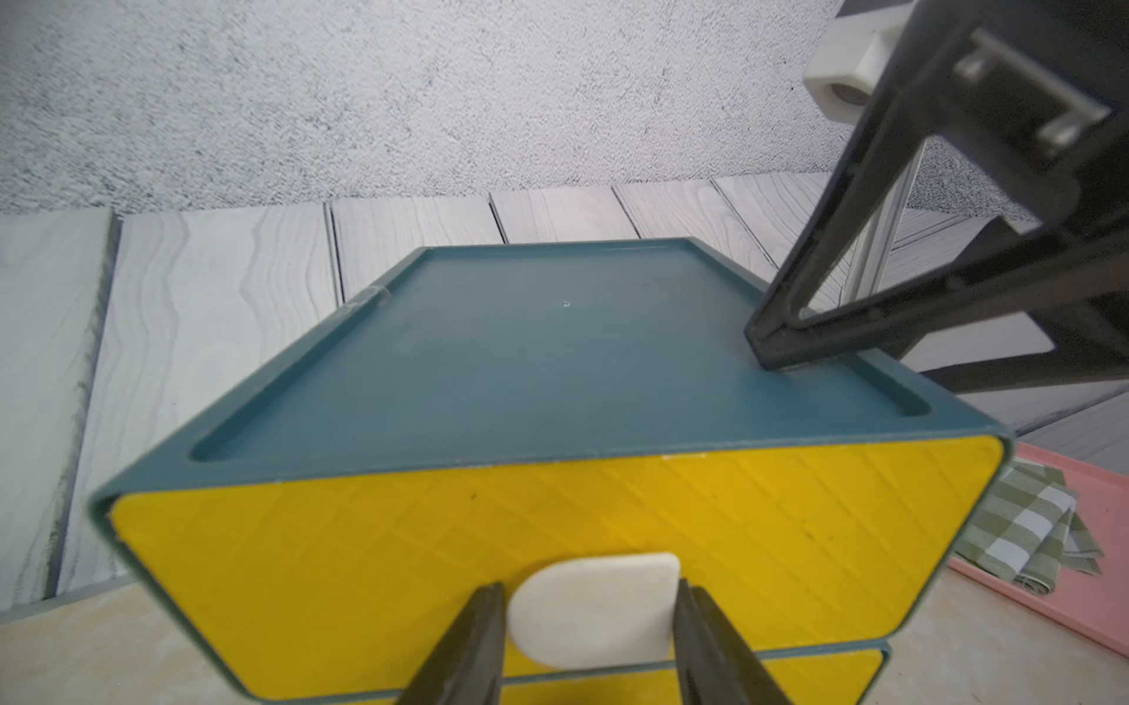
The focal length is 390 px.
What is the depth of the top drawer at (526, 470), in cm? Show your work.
True span ~ 18.5 cm
Edge pixels: (129, 468), (994, 474)
Apparent span = sqrt((994 - 129)**2 + (474 - 468)**2) = 865 px
Depth = focal length * true span / apparent span = 390 * 18.5 / 865 = 8.3 cm
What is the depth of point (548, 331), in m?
0.142
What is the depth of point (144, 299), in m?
0.288
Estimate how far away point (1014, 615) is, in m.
0.275
